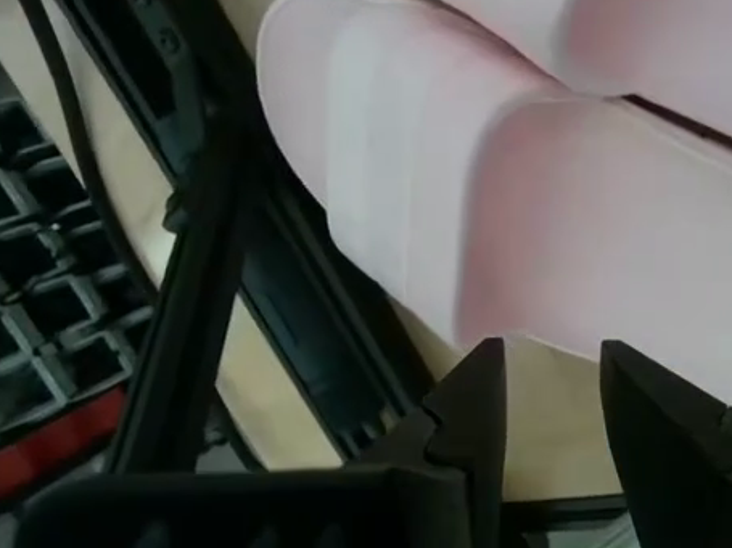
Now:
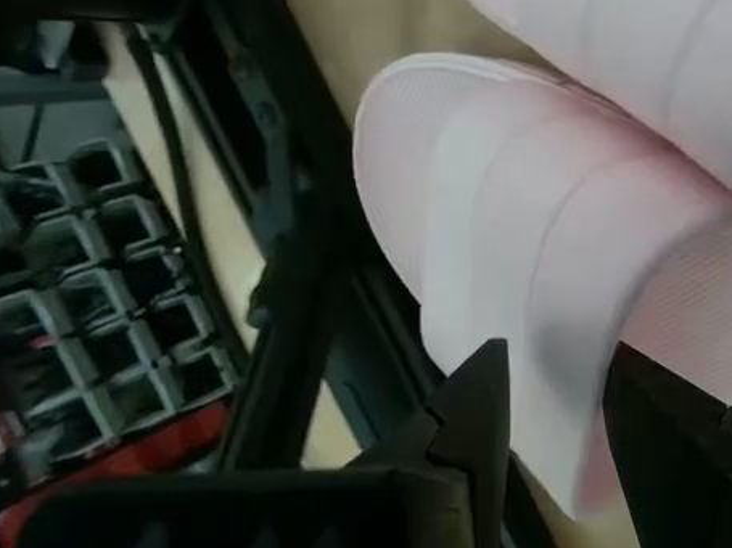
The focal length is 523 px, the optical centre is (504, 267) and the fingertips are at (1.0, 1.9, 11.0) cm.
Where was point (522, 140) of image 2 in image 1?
[399, 50]
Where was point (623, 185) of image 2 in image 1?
[469, 75]
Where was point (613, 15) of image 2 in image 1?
out of view
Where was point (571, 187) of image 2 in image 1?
[435, 82]
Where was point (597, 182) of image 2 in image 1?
[452, 75]
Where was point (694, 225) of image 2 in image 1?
[516, 95]
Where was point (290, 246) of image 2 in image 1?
[201, 161]
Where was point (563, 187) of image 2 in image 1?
[430, 83]
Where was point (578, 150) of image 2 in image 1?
[441, 54]
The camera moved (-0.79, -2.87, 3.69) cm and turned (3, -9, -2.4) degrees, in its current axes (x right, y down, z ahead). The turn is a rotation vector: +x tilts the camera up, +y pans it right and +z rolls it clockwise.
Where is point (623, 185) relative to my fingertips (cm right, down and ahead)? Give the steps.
Match in image 1: (469, 75)
Lens distortion: small
Without the rotation = (469, 75) rotated by (-3, 9, 2.4) degrees = (559, 105)
Parallax in y = 105 - 185 = -80 px
Pixels from centre = 105 - 267 = -162 px
Depth = (focal length * move down - pixels from centre * move ahead) / parallax = (523 * (-2.87) - (-162) * 3.69) / (-80) = (-1501.01 - (-597.78)) / (-80) = -903.23 / (-80) = 11.3 cm
Right of the camera = (x - centre x) * depth / focal length = (623 - 504) * 11.3 / 523 = 2.6 cm
Down from the camera = (y - centre y) * depth / focal length = (185 - 267) * 11.3 / 523 = -1.8 cm
Offset = (right, down, depth) - fingertips = (2.6, -1.8, 11.3) - (1.0, 1.9, 11.0) = (1.6, -3.7, 0.3) cm
Between the fingers? no
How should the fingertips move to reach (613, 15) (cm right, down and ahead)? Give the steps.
Match in image 1: out of view, so can't triangulate
Estimated depth ≈ 9.5 cm
Right of the camera = (x - centre x) * depth / focal length = (613 - 504) * 9.5 / 523 = 2.0 cm
Down from the camera = (y - centre y) * depth / focal length = (15 - 267) * 9.5 / 523 = -4.6 cm
Offset = (right, down, depth) - fingertips = (2.0, -4.6, 9.5) - (1.0, 1.9, 11.0) = (1.0, -6.5, -1.5) cm
Between the fingers? no
